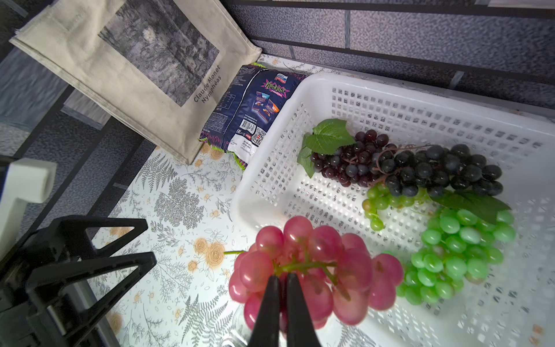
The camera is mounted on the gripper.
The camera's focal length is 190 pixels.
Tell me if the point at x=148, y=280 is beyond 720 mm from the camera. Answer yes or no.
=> no
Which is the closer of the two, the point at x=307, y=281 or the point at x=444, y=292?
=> It's the point at x=307, y=281.
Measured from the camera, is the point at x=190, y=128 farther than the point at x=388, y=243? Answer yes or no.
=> yes
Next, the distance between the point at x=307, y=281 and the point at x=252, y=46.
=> Roughly 582 mm in a straight line.
